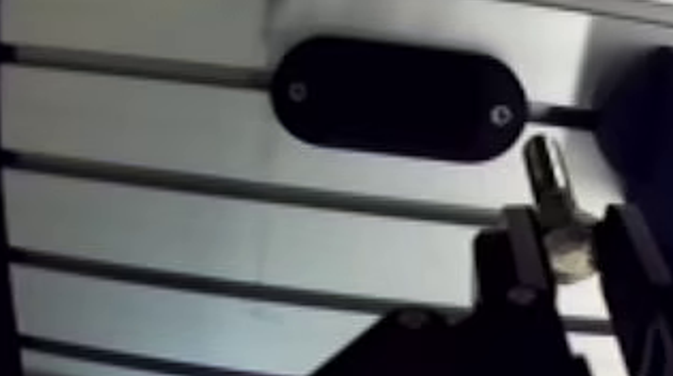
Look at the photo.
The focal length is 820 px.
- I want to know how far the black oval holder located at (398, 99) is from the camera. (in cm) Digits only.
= 32.5
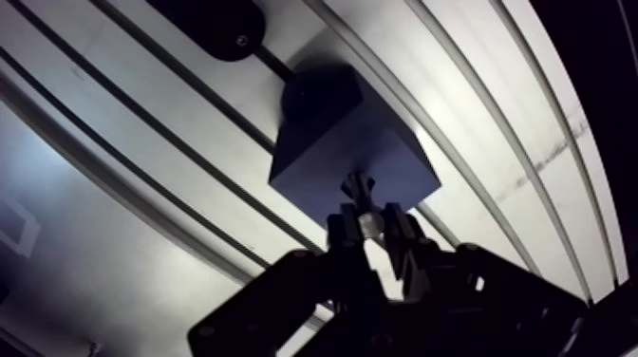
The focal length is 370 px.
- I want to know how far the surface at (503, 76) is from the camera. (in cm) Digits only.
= 23.8
